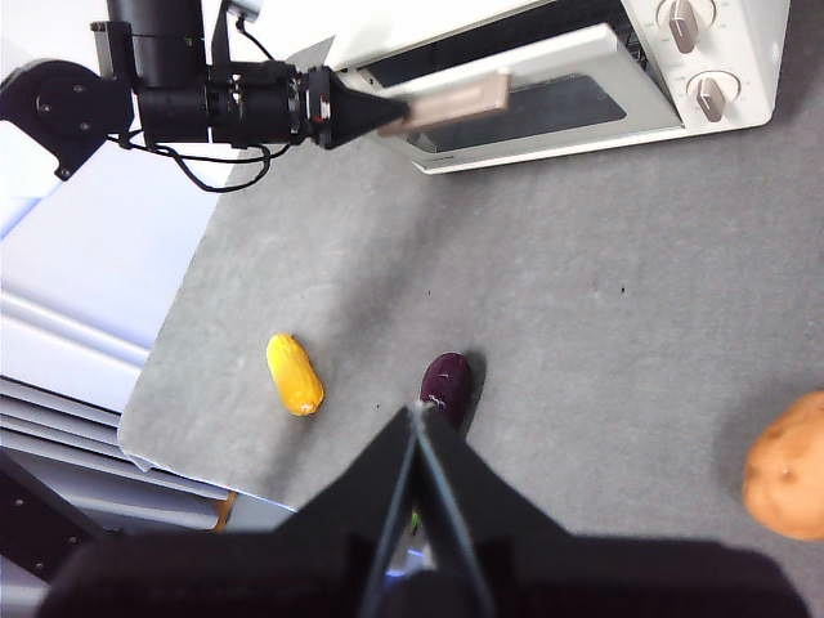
(1) the move, not forward, that aims the claw at the potato?
[A] left: 8 in and up: 5 in
[B] right: 8 in and up: 5 in
[C] left: 8 in and down: 5 in
[D] right: 8 in and down: 5 in
Solution: [D]
(2) Guess how far the potato is from the lens.
[A] 13 in
[B] 6 in
[C] 4 in
[D] 9 in
Solution: [A]
